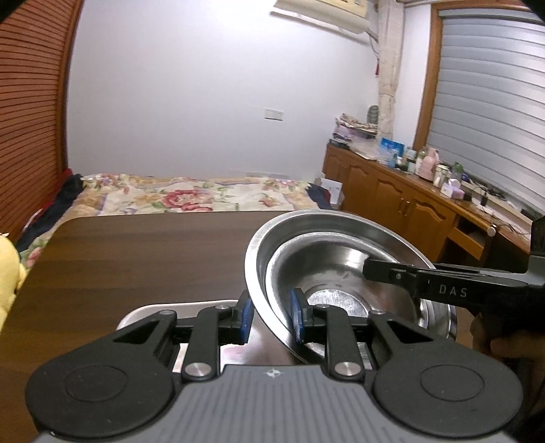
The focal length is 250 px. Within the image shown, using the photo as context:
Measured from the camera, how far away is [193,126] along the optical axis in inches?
73.90

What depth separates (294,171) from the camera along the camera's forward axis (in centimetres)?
238.0

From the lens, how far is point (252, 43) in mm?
1649

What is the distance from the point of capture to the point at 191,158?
2010mm

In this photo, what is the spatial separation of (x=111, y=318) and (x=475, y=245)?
143.1cm

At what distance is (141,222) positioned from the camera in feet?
1.38

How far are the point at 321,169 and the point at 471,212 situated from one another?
63.04 inches

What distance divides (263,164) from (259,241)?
218.0 cm

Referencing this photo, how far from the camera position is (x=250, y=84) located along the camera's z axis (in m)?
1.84

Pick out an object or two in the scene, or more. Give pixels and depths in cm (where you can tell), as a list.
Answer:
- small bowl (327,269): 22.3 cm
- steel plate (143,312)
- big bowl (273,239): 19.5 cm
- dark table (136,259): 32.8 cm

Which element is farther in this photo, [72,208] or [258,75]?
[258,75]

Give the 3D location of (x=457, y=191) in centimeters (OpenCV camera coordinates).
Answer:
(109.0, -28.7, 122.1)

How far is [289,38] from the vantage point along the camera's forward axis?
66.96 inches

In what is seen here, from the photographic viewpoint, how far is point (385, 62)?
1717mm

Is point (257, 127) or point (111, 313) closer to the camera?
point (111, 313)

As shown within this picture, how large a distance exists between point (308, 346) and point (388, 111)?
2.36m

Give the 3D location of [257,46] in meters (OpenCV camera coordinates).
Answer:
(-0.160, -1.610, 1.675)

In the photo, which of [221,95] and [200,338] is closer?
[200,338]
